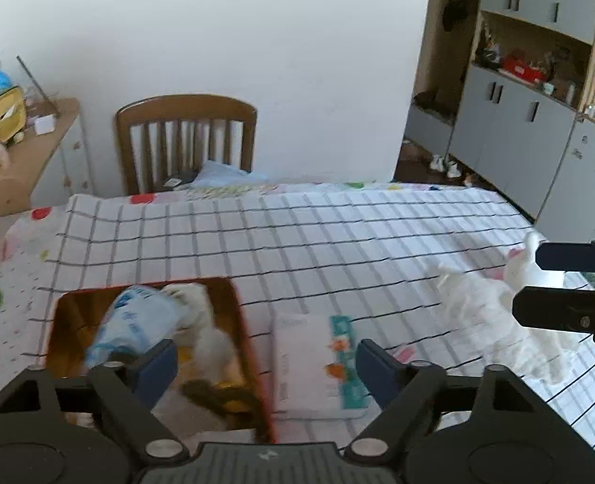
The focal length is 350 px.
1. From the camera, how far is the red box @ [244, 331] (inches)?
11.5 in
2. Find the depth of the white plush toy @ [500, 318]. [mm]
389 mm
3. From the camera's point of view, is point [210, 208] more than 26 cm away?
Yes
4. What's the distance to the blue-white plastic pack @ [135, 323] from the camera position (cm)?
23.8 cm
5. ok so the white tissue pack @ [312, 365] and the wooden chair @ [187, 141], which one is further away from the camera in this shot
The wooden chair
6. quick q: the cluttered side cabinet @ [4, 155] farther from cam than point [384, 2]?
No
